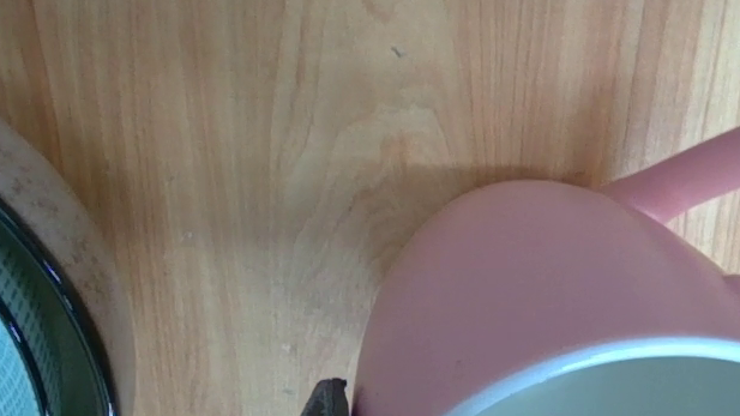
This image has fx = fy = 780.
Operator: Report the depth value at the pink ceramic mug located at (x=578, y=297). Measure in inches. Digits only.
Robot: 4.0
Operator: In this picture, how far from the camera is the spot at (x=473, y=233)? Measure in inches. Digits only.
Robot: 5.2
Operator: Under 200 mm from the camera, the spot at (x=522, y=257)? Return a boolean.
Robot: true
